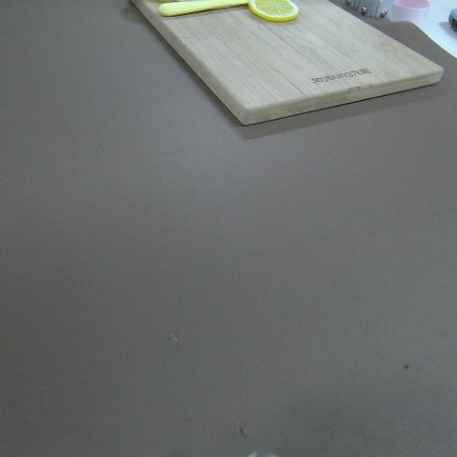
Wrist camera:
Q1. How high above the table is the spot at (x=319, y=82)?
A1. 1.7 cm

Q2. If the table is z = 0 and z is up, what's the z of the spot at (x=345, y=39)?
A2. 1.7 cm

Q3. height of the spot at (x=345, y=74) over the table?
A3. 1.7 cm

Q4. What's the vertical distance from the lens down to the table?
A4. 21.2 cm

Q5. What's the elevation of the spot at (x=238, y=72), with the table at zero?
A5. 1.7 cm

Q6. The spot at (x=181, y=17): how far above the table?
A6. 1.7 cm

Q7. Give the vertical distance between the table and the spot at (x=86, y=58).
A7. 0.0 cm

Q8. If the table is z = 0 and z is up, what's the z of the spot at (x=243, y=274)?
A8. 0.0 cm

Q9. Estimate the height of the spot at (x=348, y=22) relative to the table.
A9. 1.7 cm

